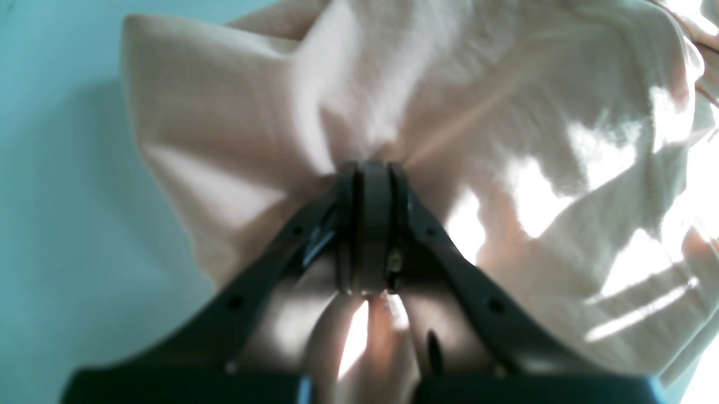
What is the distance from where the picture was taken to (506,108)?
0.425ft

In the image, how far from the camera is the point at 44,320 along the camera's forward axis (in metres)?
0.103

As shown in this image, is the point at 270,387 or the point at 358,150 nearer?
the point at 270,387

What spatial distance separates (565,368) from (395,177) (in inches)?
2.68

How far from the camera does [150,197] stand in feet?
0.369

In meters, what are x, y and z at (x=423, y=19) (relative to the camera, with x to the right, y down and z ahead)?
(0.024, -0.078, 0.128)

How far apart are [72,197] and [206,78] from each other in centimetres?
6.4

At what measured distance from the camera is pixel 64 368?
103 millimetres

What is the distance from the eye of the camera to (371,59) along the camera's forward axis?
4.86 inches

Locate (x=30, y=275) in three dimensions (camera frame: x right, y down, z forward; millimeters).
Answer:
(-116, 24, 103)

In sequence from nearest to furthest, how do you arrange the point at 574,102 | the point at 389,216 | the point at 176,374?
the point at 176,374, the point at 389,216, the point at 574,102

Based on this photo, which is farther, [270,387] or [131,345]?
[131,345]

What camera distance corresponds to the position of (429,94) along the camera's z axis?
0.427 ft

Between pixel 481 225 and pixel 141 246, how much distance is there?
13.3 cm

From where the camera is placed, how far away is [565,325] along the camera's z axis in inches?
5.34

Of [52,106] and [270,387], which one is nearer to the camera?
[270,387]

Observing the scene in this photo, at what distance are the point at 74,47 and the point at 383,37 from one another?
0.120 m

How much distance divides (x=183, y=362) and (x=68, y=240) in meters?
0.096

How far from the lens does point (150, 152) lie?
106 millimetres

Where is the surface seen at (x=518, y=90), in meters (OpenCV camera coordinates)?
(0.066, -0.050, 0.132)

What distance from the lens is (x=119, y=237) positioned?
0.364 feet

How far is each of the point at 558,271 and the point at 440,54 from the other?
10.9 cm

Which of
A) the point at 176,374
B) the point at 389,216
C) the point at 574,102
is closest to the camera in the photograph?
the point at 176,374
